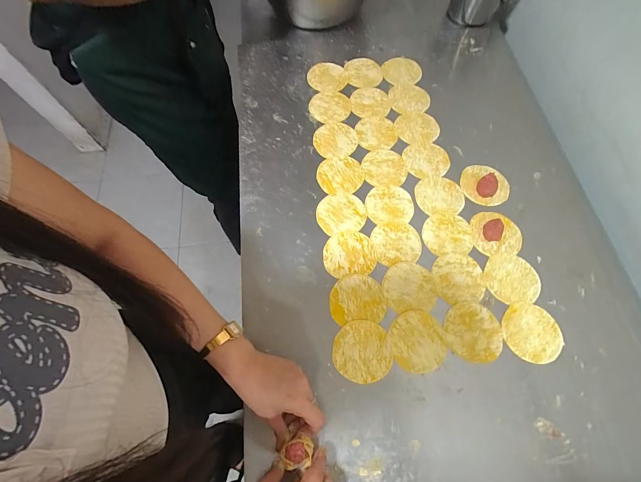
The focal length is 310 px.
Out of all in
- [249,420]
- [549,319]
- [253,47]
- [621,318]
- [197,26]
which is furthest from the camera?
[253,47]

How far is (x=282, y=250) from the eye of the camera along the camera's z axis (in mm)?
499

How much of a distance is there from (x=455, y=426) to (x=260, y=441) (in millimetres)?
254

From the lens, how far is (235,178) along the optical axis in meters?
0.759

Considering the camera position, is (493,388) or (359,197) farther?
(359,197)

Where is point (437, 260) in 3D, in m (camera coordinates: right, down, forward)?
(0.185, 0.032, 0.487)

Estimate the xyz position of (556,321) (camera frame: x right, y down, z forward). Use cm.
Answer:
(34.6, 11.8, 45.1)

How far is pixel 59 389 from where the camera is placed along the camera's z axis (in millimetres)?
147

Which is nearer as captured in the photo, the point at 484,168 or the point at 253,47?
the point at 484,168

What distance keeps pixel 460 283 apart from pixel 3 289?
49.2cm

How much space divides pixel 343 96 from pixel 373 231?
0.294 meters

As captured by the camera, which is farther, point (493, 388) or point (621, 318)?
point (621, 318)

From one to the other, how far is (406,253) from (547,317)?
22.1 cm

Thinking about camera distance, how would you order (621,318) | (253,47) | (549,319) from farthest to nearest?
(253,47), (621,318), (549,319)

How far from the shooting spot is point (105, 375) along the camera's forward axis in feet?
0.553

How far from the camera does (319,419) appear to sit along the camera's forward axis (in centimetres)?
36.2

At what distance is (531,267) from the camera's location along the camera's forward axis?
484mm

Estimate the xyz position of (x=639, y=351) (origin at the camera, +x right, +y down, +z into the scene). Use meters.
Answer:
(0.510, 0.177, 0.492)

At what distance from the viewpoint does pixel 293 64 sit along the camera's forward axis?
652mm

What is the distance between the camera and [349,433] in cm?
40.0

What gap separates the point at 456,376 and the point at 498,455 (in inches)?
3.91

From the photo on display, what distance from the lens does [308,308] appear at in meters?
0.463

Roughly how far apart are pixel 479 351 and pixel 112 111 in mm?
816
